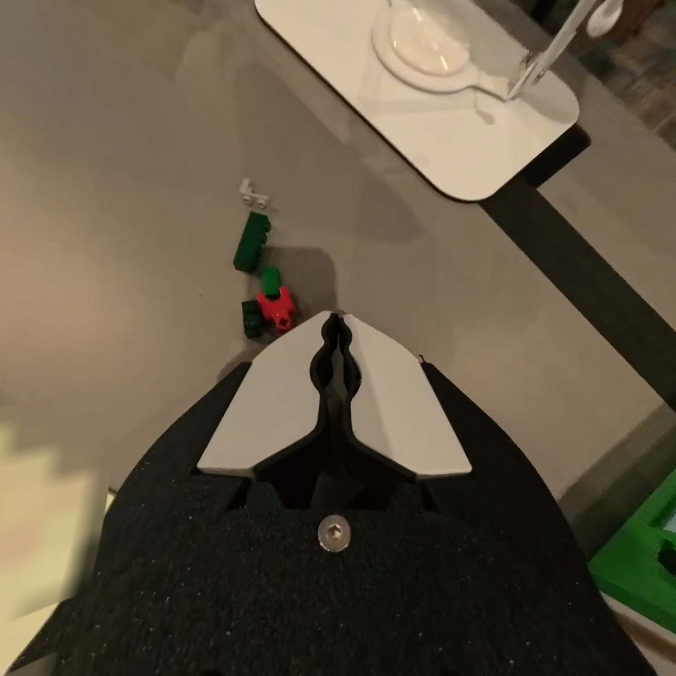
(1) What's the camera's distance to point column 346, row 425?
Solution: 7.4 cm
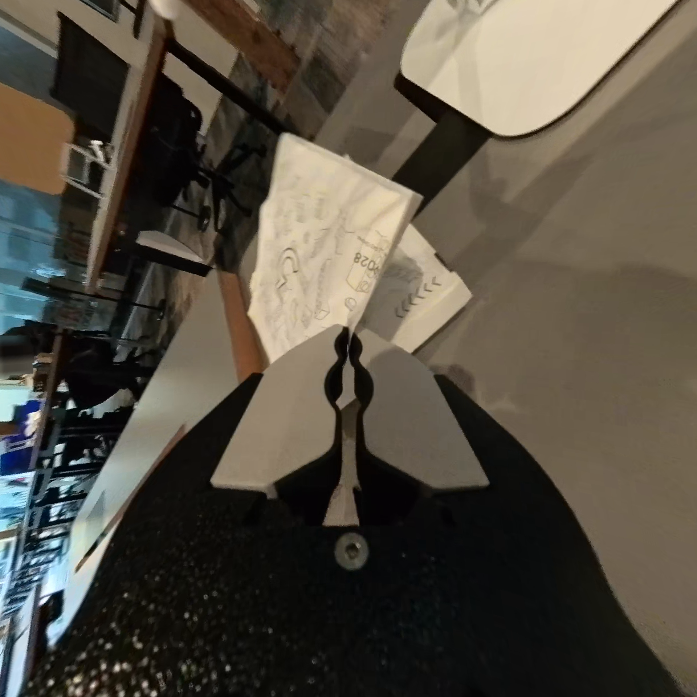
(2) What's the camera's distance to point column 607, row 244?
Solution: 13.5 cm
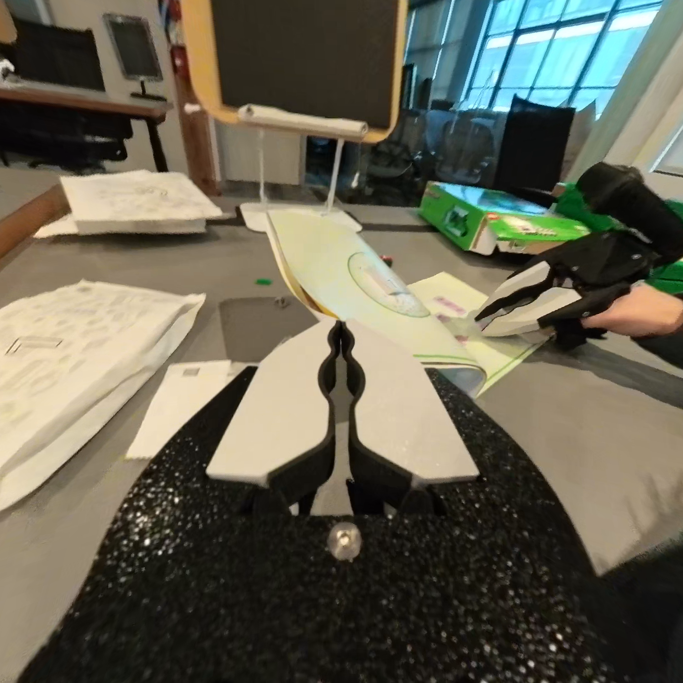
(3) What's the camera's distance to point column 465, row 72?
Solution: 493.6 cm
